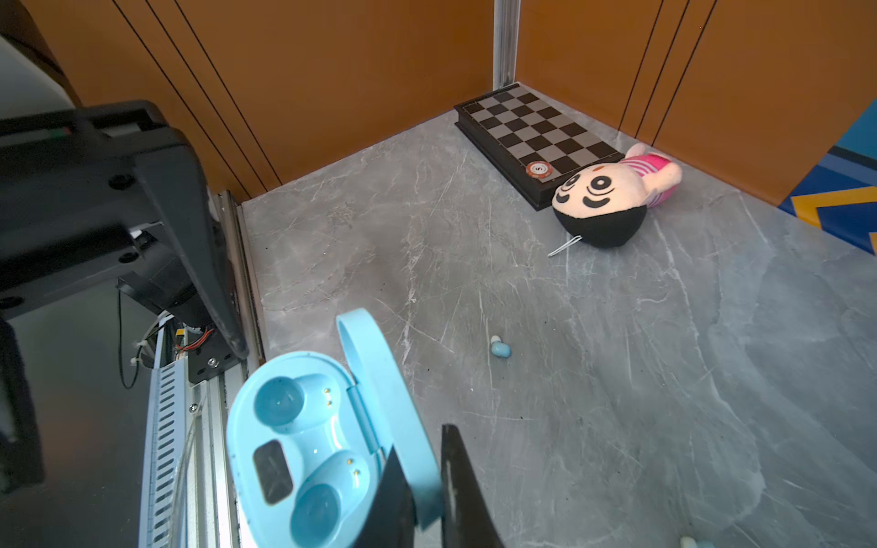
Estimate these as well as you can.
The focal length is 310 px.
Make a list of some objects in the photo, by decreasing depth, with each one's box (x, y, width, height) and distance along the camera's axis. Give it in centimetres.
checkered chess board box: [455, 84, 168, 126], 57.9 cm
plush doll: [552, 143, 130, 105], 37.3 cm
small blue earbud: [490, 336, 21, 22], 35.5 cm

